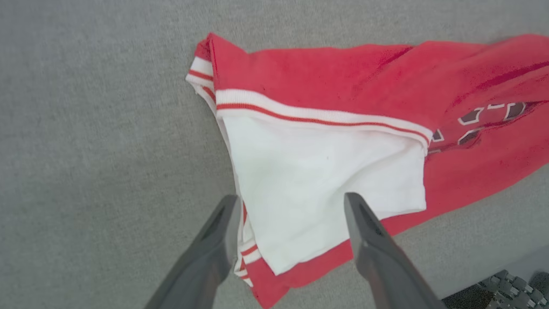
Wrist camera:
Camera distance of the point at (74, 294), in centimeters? 18.4 cm.
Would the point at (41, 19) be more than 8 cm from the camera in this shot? Yes.
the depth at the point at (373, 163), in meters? 0.194 m.
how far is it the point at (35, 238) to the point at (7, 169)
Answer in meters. 0.051 m.
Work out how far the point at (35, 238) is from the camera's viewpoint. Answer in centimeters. 18.4 cm.
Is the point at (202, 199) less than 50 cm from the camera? Yes.
